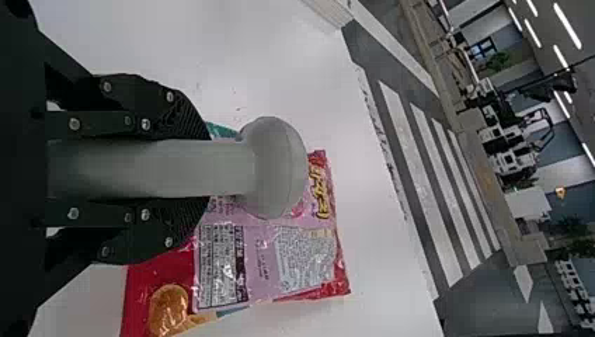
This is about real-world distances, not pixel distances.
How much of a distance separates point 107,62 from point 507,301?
17.663ft

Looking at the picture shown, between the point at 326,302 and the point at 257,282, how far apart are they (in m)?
0.139

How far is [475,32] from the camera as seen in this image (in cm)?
1243.1

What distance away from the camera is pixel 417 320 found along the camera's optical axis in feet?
1.632

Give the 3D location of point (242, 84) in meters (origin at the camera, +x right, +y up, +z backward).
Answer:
(-0.077, 0.104, -0.387)

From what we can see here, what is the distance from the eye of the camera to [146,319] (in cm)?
20.2

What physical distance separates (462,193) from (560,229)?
388.32 inches

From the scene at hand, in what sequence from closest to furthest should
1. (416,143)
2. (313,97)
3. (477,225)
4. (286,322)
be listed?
(286,322)
(313,97)
(416,143)
(477,225)

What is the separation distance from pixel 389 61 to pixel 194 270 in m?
4.414

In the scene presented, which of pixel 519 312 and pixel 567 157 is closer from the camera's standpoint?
pixel 519 312

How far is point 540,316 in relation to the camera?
5.874 metres

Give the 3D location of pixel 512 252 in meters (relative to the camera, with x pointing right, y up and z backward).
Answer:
(3.799, -1.533, -5.452)

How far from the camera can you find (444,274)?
2.783 meters

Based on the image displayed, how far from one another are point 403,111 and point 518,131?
661.2 centimetres

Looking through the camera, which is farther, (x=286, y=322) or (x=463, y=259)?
(x=463, y=259)

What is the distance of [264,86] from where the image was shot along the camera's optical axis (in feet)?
1.386

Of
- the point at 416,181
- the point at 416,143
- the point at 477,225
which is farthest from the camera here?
the point at 477,225

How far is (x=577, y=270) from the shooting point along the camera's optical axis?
34.928 feet

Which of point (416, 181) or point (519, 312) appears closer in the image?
point (416, 181)

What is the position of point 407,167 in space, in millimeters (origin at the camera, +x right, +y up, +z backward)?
(1072, -6, -3103)

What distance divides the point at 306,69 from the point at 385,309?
0.406m

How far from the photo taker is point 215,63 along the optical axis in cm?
36.2

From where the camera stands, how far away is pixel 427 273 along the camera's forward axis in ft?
8.189
